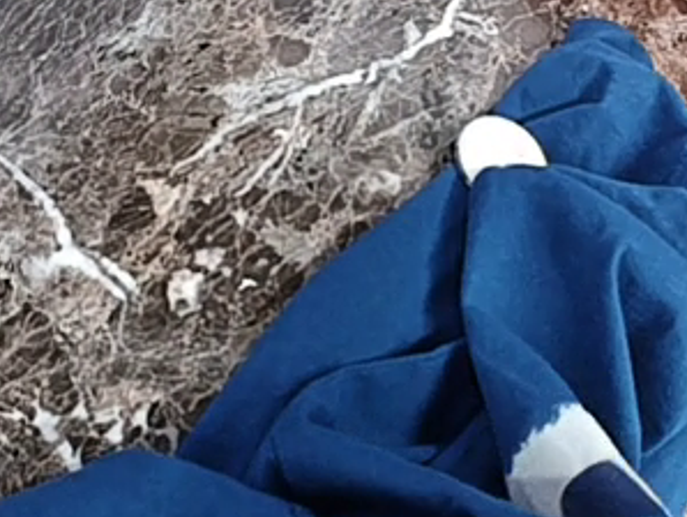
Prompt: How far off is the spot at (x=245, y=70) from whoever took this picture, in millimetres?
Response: Roughly 307 mm.

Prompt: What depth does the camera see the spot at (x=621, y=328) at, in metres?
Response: 0.265 m from the camera.

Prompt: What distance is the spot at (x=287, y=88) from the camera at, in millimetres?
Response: 310 mm or so.

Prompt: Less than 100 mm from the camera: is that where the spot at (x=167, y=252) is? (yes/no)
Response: No

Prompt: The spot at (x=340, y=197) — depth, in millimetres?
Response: Around 302 mm.

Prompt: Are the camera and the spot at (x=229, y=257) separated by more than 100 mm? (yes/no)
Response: Yes

